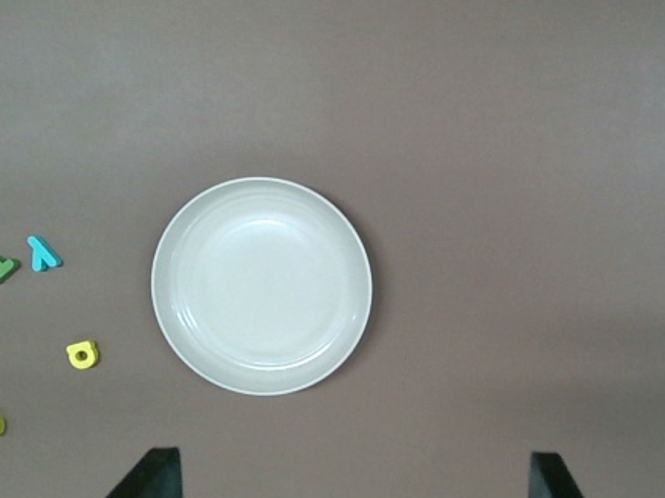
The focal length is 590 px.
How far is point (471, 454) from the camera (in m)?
0.569
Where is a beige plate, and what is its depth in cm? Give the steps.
Location: (262, 286)
Edge pixels: (152, 286), (372, 286)
Apparent size = 372 - 152 = 220 px
Physical size: about 19.8 cm
Depth = focal length * physical size / apparent size = 590 * 19.8 / 220 = 53.1 cm
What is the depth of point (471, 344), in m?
0.556
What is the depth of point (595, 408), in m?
0.562
